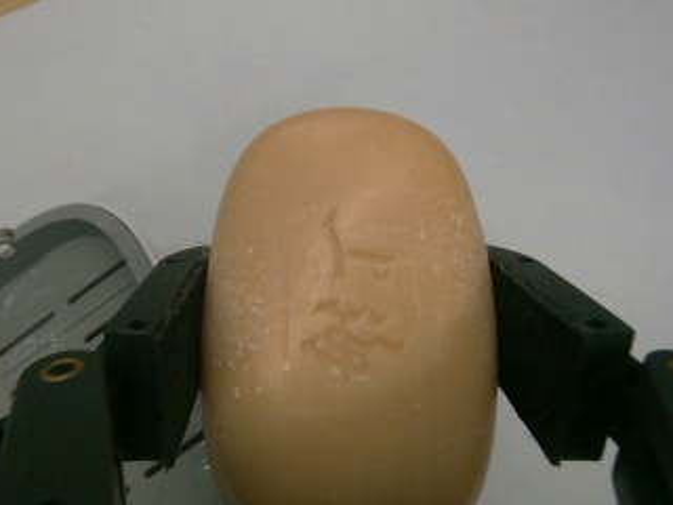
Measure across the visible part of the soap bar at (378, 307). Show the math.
Actual size ≈ 5.2 cm
Endpoints: (205, 307), (493, 307)
Size in pixels = 493 - 205 = 288 px
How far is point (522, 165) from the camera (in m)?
0.23
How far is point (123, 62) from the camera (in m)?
0.26
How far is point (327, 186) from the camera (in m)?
0.08
